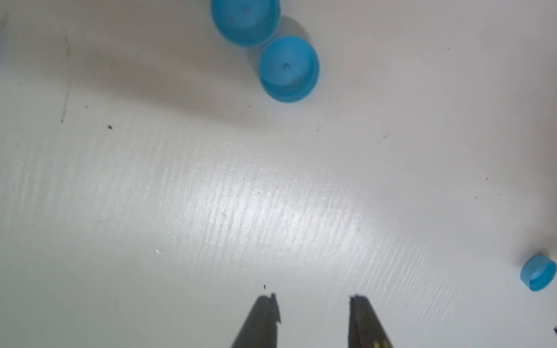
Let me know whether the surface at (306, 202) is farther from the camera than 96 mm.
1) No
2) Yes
2) Yes

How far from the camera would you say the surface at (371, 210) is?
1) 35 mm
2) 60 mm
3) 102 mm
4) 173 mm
4) 173 mm

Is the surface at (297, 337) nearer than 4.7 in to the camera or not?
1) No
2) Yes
1) No

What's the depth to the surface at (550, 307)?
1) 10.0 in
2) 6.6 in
1) 10.0 in

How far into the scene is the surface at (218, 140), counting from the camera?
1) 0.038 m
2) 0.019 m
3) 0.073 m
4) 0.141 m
4) 0.141 m

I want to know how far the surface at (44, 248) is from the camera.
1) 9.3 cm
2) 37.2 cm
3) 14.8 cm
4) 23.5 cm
3) 14.8 cm

